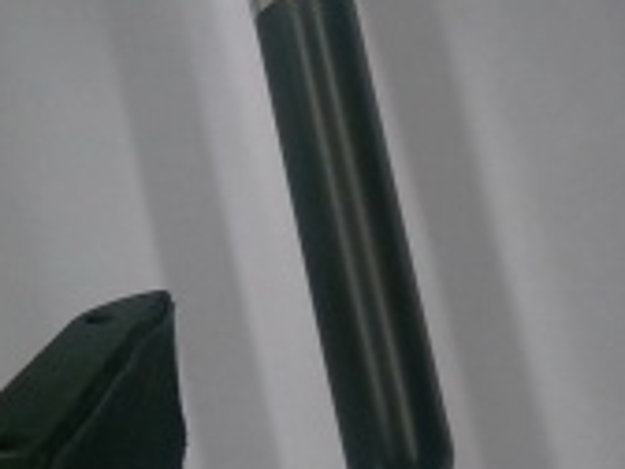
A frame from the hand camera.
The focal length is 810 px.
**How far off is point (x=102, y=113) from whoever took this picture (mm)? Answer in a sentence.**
The camera is 223mm from point (x=102, y=113).

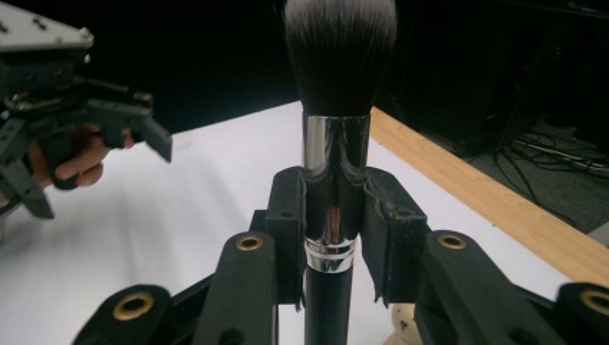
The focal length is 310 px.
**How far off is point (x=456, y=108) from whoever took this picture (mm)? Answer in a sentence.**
The camera is 1525mm from point (x=456, y=108).

